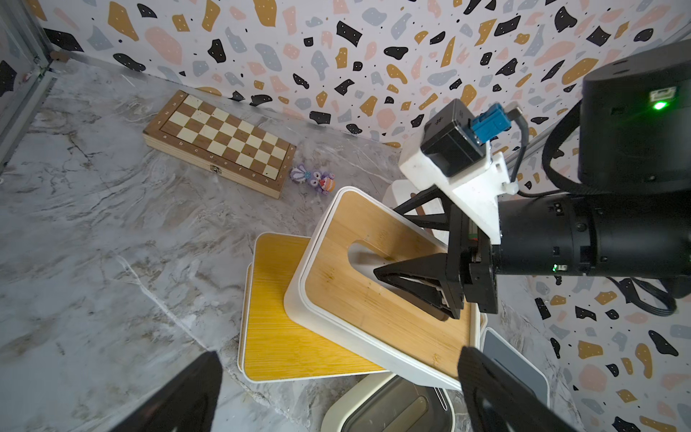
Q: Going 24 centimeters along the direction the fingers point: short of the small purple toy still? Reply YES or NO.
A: YES
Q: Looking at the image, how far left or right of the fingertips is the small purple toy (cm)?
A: Left: 4.5 centimeters
